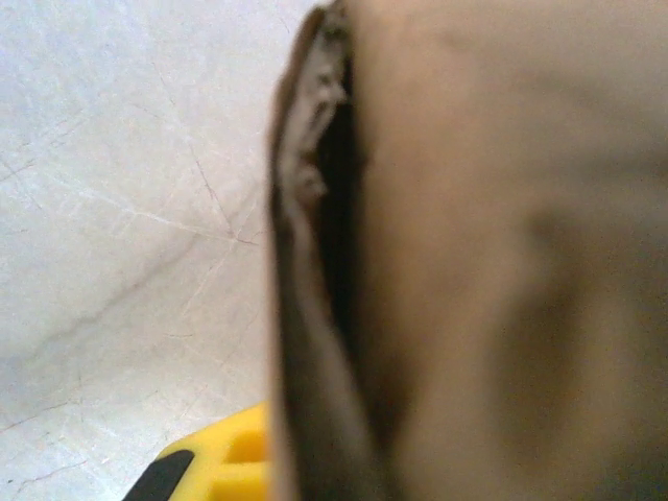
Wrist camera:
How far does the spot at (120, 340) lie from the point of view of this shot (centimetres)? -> around 10.6 centimetres
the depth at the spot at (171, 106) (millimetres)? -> around 111 millimetres
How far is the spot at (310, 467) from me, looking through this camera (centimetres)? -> around 6.0 centimetres
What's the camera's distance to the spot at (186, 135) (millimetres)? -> around 113 millimetres
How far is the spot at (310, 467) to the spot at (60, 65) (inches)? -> around 4.2 inches
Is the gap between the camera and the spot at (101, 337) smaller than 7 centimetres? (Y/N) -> N
